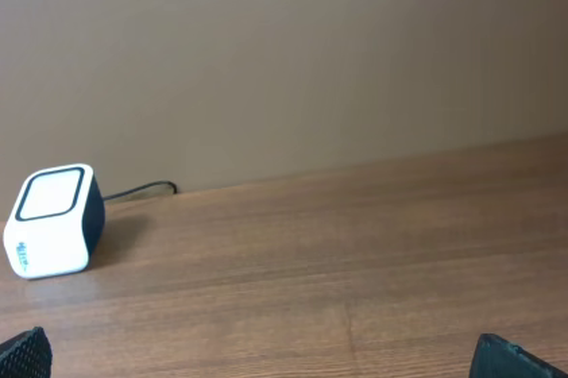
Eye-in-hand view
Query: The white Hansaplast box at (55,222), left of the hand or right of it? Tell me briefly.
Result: Pretty sure it's left.
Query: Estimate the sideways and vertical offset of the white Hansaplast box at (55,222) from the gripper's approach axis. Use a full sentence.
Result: The gripper should go 22.3 cm to the left and 15.3 cm down.
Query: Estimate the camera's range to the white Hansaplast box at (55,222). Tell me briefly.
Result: Roughly 47.0 cm.
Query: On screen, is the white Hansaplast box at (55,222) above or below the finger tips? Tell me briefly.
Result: The white Hansaplast box at (55,222) appears above the finger tips in the picture.
